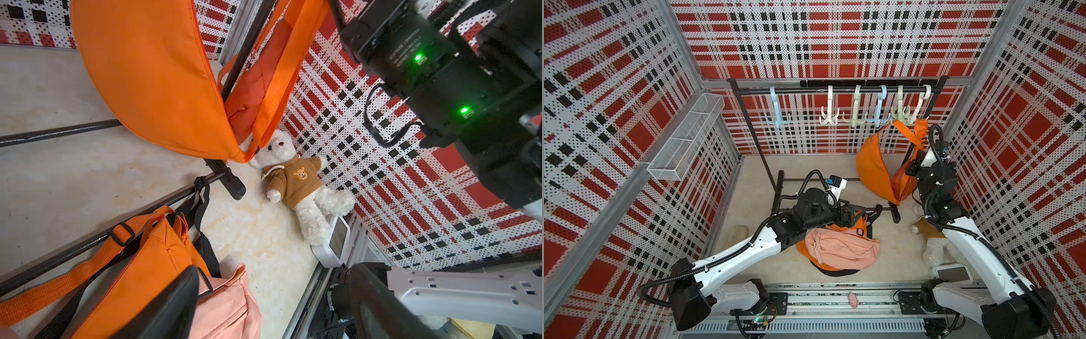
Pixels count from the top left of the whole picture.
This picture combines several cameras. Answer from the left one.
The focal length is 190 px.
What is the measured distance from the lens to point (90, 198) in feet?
0.980

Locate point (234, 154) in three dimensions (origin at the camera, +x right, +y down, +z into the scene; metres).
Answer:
(-0.061, -0.018, 0.293)

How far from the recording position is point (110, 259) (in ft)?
0.837

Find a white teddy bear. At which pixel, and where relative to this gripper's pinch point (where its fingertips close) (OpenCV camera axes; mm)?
(297, 182), offset (59, -16, 393)

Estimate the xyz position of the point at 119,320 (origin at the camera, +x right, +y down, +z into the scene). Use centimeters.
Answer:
(-18.4, 17.0, 22.6)

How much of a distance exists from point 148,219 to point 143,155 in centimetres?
14.6

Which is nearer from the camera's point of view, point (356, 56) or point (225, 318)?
point (356, 56)

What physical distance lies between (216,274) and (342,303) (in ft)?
0.814

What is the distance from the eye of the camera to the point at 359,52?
17.5cm

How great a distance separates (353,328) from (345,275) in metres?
0.107

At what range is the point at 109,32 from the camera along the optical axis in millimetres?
196

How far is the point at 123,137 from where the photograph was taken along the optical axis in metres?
0.376

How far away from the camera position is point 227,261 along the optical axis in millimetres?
362

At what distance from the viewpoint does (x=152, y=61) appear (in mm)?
206

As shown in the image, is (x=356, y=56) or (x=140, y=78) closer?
(x=356, y=56)

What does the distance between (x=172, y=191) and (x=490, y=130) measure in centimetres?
44.3

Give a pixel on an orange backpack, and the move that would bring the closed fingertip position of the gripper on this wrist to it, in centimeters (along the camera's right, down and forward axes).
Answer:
(152, 263), offset (-16.5, 7.3, 16.5)

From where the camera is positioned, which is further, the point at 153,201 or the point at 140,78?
the point at 153,201

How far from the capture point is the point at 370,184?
0.619 metres
